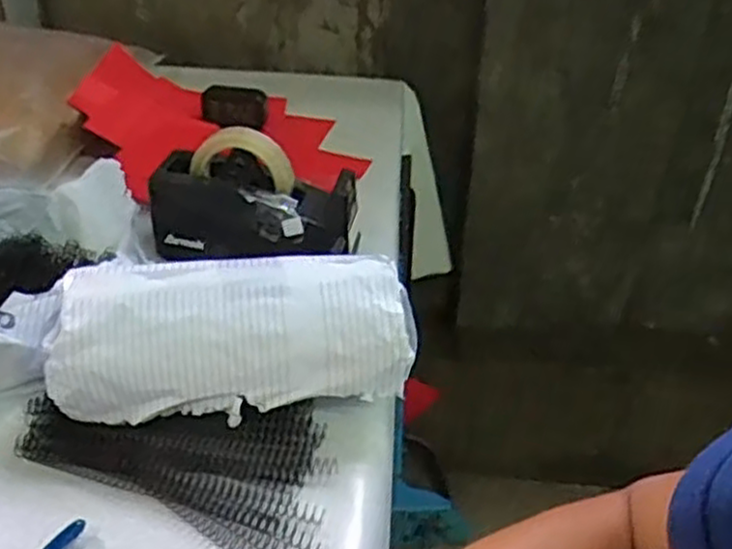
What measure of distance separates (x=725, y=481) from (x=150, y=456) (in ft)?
1.272

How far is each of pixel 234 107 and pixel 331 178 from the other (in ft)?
0.551

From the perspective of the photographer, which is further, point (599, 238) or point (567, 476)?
point (567, 476)

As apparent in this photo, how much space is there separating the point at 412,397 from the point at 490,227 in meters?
0.395

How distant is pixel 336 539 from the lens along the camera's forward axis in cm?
50.1

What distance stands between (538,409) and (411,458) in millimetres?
300

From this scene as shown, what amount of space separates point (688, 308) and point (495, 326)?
41.9 cm

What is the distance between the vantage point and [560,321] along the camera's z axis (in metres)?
1.610

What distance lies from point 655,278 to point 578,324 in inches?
7.04

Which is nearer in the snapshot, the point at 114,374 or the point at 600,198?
the point at 114,374

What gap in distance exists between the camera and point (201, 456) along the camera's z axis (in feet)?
1.789

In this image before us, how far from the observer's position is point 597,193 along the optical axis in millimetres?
1436

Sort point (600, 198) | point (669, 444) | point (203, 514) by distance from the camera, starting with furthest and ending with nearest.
1. point (669, 444)
2. point (600, 198)
3. point (203, 514)

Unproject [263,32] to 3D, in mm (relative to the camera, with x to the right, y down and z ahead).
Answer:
(-186, -439, 1351)

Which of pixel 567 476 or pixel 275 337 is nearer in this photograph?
pixel 275 337

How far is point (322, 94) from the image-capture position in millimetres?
1191

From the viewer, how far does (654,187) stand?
142.7cm

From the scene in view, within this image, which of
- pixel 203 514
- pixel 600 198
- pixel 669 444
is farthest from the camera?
pixel 669 444

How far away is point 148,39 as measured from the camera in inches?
54.35

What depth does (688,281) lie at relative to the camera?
5.204 feet

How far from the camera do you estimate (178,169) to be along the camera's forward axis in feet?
2.448

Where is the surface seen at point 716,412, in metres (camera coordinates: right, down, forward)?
(0.763, 0.301, 1.661)

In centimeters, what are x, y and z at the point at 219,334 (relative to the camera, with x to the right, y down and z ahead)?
(-10.6, 4.4, 54.0)
